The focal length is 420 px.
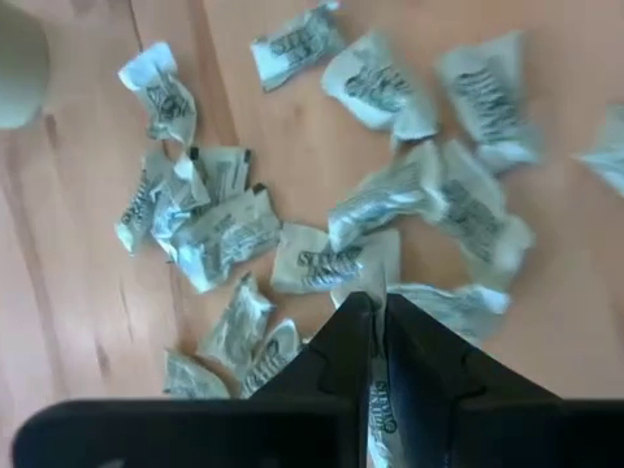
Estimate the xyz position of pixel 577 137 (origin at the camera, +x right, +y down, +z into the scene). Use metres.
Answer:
(0.096, -0.035, 0.145)

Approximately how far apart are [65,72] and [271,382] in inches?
10.64

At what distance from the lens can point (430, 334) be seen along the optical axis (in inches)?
3.10

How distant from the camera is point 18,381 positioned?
0.286 m

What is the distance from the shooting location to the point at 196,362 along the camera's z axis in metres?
0.221

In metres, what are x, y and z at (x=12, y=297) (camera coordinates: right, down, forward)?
(-0.196, 0.042, 0.287)

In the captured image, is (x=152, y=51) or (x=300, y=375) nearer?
(x=300, y=375)

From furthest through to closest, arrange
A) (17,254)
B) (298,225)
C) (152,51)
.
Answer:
(17,254) > (152,51) > (298,225)

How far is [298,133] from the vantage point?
19.4cm

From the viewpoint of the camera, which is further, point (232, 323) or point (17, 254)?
point (17, 254)

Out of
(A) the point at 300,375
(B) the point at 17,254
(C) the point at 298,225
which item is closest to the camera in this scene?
(A) the point at 300,375

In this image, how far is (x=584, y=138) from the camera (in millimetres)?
144

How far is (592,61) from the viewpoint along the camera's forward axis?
0.469ft

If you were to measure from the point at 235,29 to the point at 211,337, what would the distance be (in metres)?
0.152

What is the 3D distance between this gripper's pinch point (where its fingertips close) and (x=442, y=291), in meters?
0.056

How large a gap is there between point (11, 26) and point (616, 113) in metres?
0.309

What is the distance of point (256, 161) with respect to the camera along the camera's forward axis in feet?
0.669

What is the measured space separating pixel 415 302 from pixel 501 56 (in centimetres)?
9.7

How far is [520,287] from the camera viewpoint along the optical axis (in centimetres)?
15.4

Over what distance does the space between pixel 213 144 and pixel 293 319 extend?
0.095 m

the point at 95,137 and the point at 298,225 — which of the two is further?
the point at 95,137

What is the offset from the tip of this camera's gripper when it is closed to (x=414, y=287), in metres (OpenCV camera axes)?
(0.022, 0.001, 0.050)

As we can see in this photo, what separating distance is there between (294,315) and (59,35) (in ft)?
0.731

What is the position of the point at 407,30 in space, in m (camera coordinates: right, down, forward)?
(0.040, -0.084, 0.172)

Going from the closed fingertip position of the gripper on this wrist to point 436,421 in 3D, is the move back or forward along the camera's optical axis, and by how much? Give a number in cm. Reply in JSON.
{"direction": "back", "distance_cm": 4.6}

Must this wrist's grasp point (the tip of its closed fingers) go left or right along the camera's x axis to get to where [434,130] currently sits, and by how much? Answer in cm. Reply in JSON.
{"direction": "right", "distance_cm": 2.9}

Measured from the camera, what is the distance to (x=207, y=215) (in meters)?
0.204
